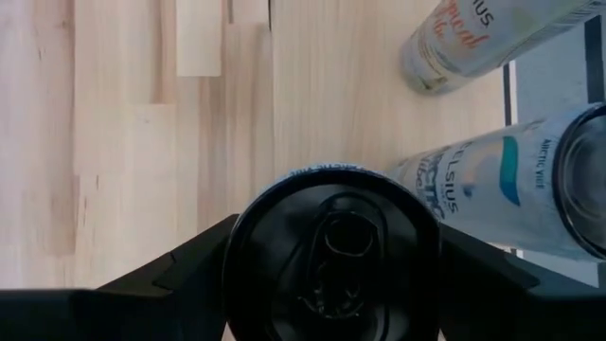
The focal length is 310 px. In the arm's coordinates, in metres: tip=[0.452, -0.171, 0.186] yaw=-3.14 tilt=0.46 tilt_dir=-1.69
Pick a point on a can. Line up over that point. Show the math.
Can: pixel (330, 251)
Going straight down, the gripper lands at: (330, 225)
Offset right in the picture ≈ -0.005 m
Offset up in the picture ≈ -0.004 m
Picture right, in the arm's axes = (cos(yaw), sin(yaw)) = (cos(-3.14), sin(-3.14)) = (-1.000, -0.002)
Picture up, in the arm's axes = (-sin(yaw), cos(yaw)) = (0.002, -1.000)
Move = offset right · picture right + offset up · picture up = -0.005 · (-1.000, -0.002) + (-0.004) · (0.002, -1.000) = (0.005, 0.004) m
Target = tip + move = (0.452, -0.171) + (0.005, 0.004) = (0.457, -0.167) m
Length of the move = √(0.005² + 0.004²) = 0.006 m
Already lined up (within 0.02 m)? 0.006 < 0.02, so yes
